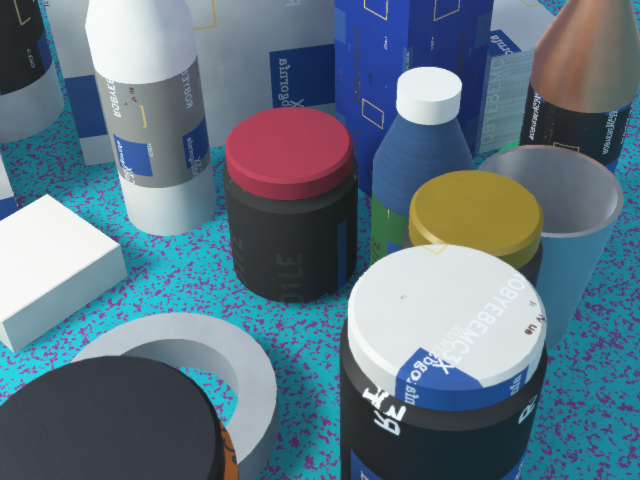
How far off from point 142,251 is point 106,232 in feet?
0.11

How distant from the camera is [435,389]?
0.28 m

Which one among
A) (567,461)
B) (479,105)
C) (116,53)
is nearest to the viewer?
(567,461)

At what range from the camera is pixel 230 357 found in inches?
17.73

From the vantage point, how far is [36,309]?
0.48 meters

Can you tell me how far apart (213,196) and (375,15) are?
0.16 m

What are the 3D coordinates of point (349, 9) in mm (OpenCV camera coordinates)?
(17, -136, 507)

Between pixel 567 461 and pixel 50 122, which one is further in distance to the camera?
pixel 50 122

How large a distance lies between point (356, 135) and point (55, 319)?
221 mm

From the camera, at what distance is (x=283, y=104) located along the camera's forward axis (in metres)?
0.61

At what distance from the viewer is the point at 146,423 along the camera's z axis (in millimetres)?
283

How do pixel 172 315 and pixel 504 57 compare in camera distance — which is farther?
pixel 504 57

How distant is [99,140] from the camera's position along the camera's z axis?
60.2cm

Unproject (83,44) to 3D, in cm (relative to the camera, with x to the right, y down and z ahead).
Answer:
(-15.2, -12.6, 55.2)

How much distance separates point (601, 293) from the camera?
0.51 m

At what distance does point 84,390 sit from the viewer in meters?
0.29

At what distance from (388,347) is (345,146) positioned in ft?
0.65
